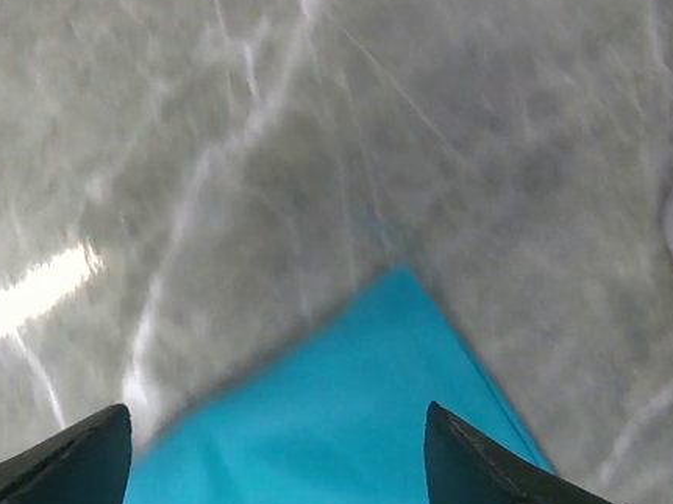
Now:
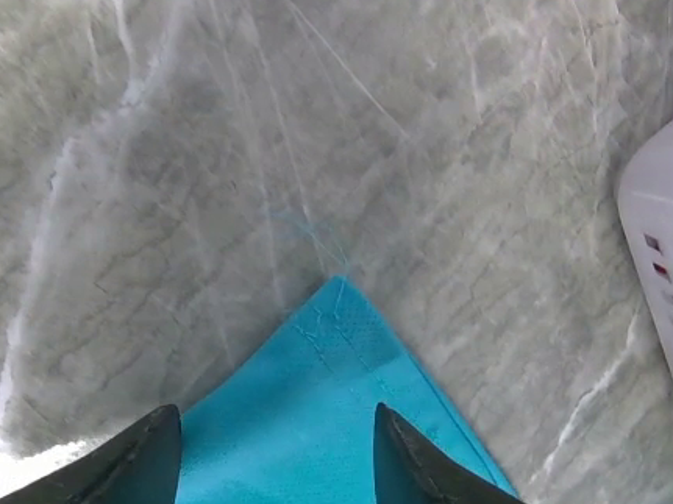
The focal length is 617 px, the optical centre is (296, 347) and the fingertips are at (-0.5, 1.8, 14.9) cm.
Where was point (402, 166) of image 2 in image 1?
[459, 184]
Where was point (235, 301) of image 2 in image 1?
[316, 281]
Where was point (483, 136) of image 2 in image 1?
[533, 165]
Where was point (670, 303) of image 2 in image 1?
out of view
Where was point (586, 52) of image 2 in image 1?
[632, 98]
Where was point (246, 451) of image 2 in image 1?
[316, 406]
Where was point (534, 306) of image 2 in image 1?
[585, 316]
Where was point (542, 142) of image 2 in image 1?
[591, 173]
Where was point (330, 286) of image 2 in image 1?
[392, 276]
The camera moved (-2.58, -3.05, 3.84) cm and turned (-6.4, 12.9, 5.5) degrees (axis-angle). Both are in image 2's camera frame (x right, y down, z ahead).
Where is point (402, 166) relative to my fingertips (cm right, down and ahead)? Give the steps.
In image 1: (459, 184)
Lens distortion: small
Without the rotation = (459, 184) rotated by (6.4, -12.9, -5.5) degrees = (300, 105)
Parallax in x = 300 - 402 = -102 px
Pixels from centre = 300 - 296 = 4 px
Depth = (focal length * move right - pixels from centre * move ahead) / parallax = (617 * (-2.58) - 4 * 3.84) / (-102) = (-1591.86 - 15.36) / (-102) = -1607.22 / (-102) = 15.8 cm
Right of the camera = (x - centre x) * depth / focal length = (402 - 296) * 15.8 / 617 = 2.7 cm
Down from the camera = (y - centre y) * depth / focal length = (166 - 347) * 15.8 / 617 = -4.6 cm
From the fingertips = (right, down, depth) - fingertips = (2.7, -4.6, 15.8) - (-0.5, 1.8, 14.9) = (3.2, -6.4, 0.9) cm
If I closed now, would that point be between the fingertips? no
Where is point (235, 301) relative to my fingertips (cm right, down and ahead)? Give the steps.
In image 1: (316, 281)
Lens distortion: small
Without the rotation = (316, 281) rotated by (6.4, -12.9, -5.5) degrees = (165, 213)
Parallax in y = 213 - 301 = -88 px
Pixels from centre = 213 - 347 = -134 px
Depth = (focal length * move down - pixels from centre * move ahead) / parallax = (617 * (-3.05) - (-134) * 3.84) / (-88) = (-1881.85 - (-514.56)) / (-88) = -1367.29 / (-88) = 15.5 cm
Right of the camera = (x - centre x) * depth / focal length = (235 - 296) * 15.5 / 617 = -1.5 cm
Down from the camera = (y - centre y) * depth / focal length = (301 - 347) * 15.5 / 617 = -1.2 cm
From the fingertips = (right, down, depth) - fingertips = (-1.5, -1.2, 15.5) - (-0.5, 1.8, 14.9) = (-1.0, -3.0, 0.6) cm
If I closed now, would that point be between the fingertips? no
